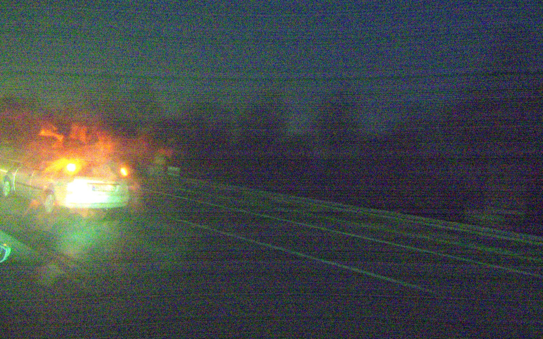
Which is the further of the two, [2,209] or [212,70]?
[2,209]

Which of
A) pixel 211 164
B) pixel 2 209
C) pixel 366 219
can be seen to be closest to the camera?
pixel 2 209

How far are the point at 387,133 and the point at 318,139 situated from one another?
4664 mm

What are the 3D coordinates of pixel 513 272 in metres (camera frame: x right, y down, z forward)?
(5.92, 2.27, 6.87)

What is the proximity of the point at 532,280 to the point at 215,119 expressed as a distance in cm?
2695

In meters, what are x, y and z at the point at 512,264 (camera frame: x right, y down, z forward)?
(6.73, 2.35, 7.84)

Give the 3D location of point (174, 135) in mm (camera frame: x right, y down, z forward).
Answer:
(-10645, -4379, 30374)

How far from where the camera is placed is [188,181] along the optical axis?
18028 millimetres

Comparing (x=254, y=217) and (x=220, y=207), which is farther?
(x=220, y=207)

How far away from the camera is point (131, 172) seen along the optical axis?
19.9 feet

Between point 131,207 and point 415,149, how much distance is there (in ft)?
61.4

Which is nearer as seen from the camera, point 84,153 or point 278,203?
point 84,153

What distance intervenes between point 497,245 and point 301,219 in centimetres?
757

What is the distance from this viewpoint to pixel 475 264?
7.20m

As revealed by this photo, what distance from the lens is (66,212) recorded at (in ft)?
18.9

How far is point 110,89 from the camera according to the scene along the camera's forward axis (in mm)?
34358

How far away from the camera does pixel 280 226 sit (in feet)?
29.4

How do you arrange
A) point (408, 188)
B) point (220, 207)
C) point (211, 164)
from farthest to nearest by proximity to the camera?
point (211, 164) > point (408, 188) > point (220, 207)

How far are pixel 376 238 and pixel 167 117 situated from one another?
30.0m

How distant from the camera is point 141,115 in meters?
32.1

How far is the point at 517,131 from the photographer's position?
14201 millimetres

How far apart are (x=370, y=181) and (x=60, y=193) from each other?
1644 centimetres

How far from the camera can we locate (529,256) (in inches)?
372
